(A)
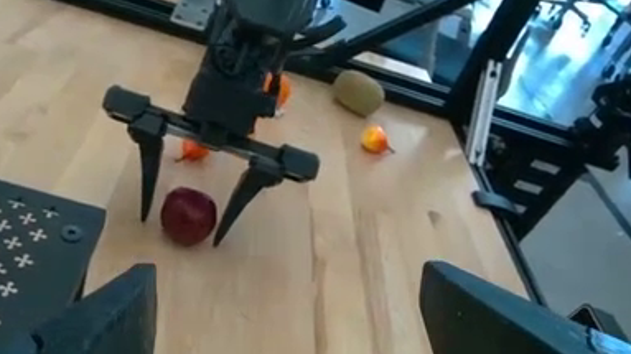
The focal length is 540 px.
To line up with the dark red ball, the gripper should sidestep left.
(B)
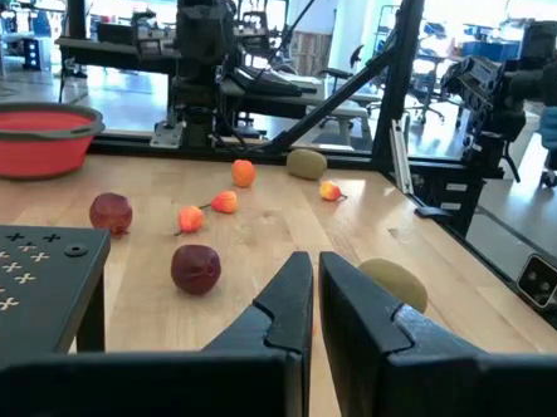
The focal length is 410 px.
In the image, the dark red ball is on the left.
